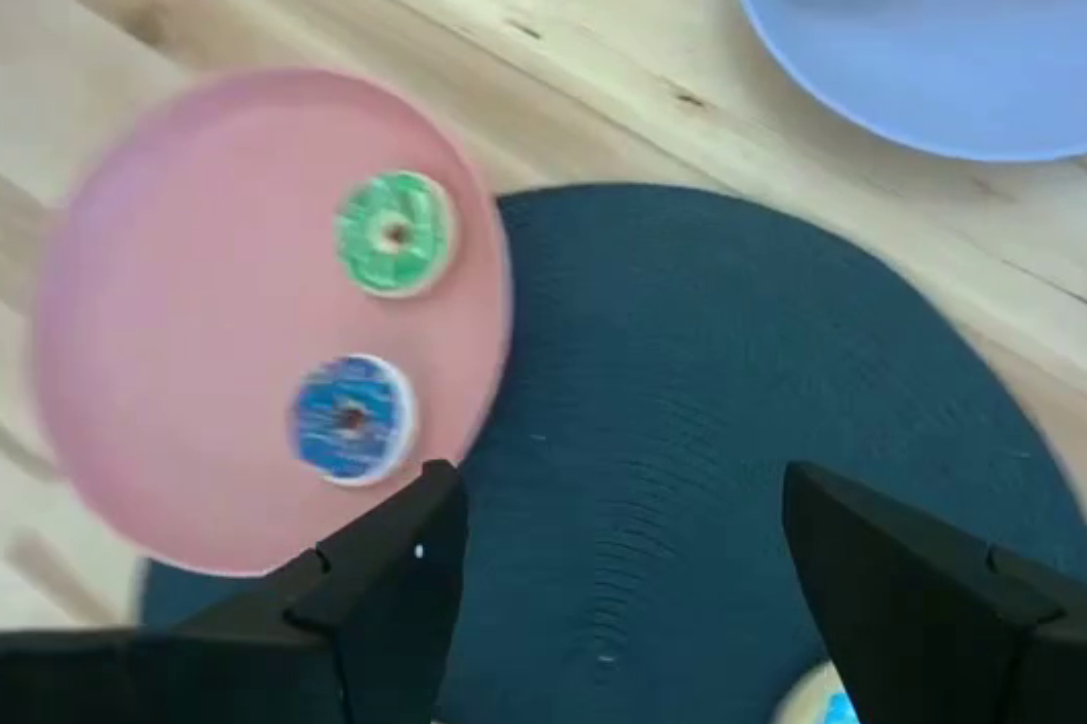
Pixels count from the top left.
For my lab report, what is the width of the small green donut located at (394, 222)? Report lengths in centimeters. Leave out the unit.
4.8
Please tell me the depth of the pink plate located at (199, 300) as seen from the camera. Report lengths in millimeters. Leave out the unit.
280
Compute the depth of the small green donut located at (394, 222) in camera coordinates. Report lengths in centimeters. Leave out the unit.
25.7
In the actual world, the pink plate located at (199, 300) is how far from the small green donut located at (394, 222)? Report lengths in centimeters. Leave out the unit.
9.5
